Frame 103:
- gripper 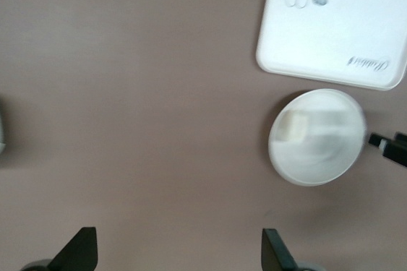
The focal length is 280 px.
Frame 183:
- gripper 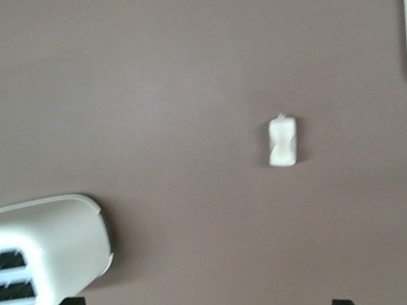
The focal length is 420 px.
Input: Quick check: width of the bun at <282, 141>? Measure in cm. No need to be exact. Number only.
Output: 4
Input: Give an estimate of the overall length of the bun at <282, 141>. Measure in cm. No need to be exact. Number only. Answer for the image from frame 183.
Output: 7
